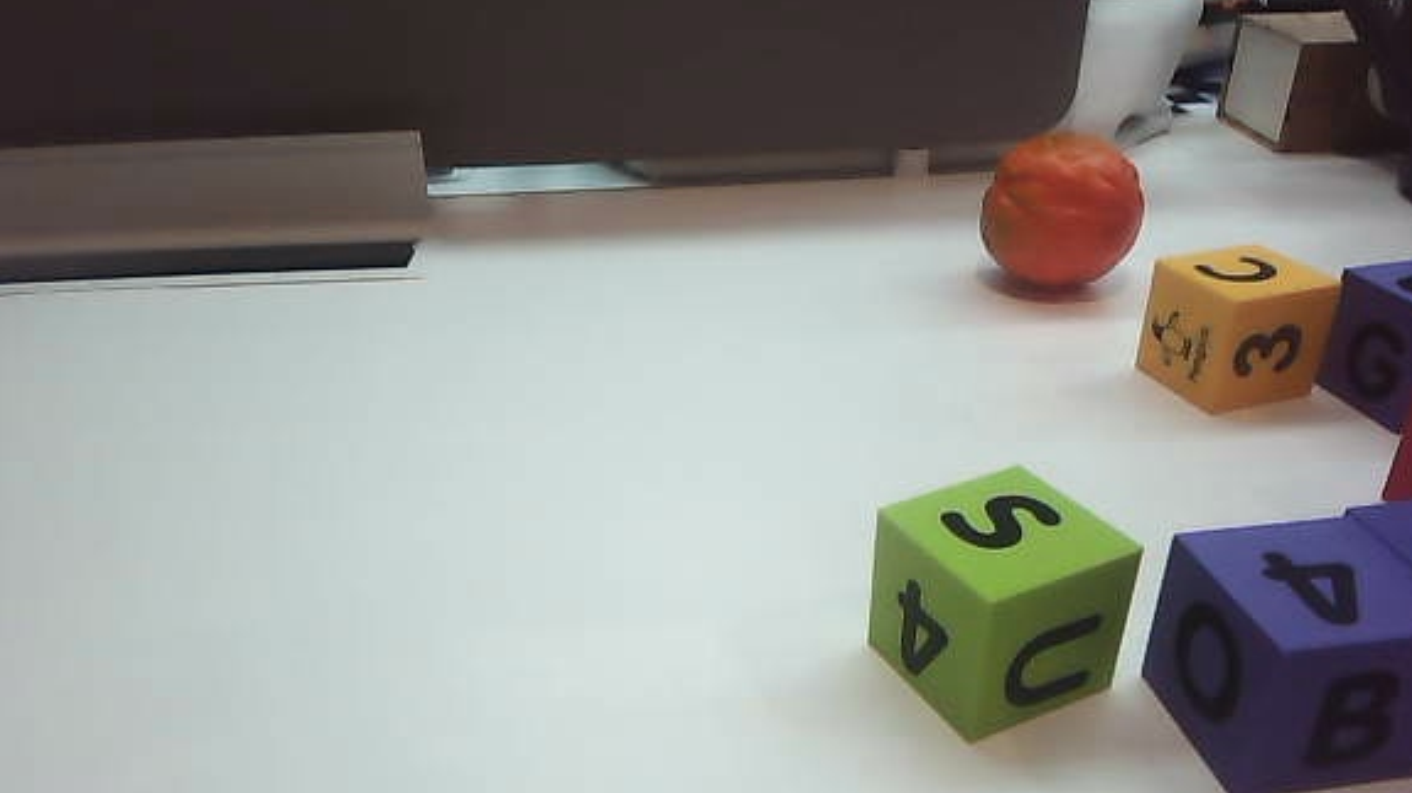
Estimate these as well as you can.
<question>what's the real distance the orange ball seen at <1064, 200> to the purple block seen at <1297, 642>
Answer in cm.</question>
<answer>32.7</answer>
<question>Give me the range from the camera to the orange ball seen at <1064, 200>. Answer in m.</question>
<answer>0.532</answer>
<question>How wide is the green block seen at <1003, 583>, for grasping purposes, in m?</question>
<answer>0.080</answer>
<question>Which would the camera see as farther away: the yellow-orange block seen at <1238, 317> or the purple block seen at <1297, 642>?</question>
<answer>yellow-orange block</answer>
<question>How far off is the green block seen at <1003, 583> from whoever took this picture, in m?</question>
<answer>0.286</answer>
